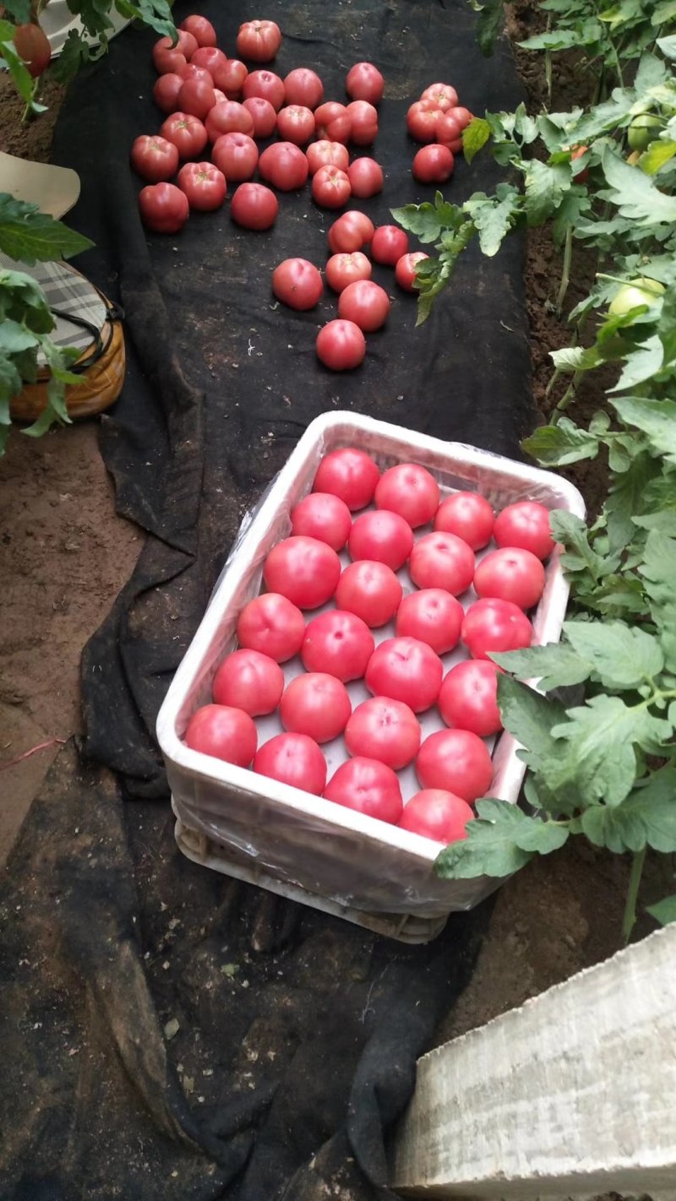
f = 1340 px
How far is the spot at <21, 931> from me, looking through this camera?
The camera is 4.9 ft from the spot at <21, 931>.

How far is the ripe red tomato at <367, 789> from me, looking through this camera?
The camera is 4.6 ft from the ripe red tomato at <367, 789>.

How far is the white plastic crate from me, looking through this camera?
The camera is 4.4 ft from the white plastic crate.

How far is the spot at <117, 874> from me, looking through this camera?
The camera is 5.1 ft from the spot at <117, 874>.

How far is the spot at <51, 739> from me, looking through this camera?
The camera is 5.4 ft from the spot at <51, 739>.

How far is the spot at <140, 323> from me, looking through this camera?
The camera is 6.6 ft from the spot at <140, 323>.

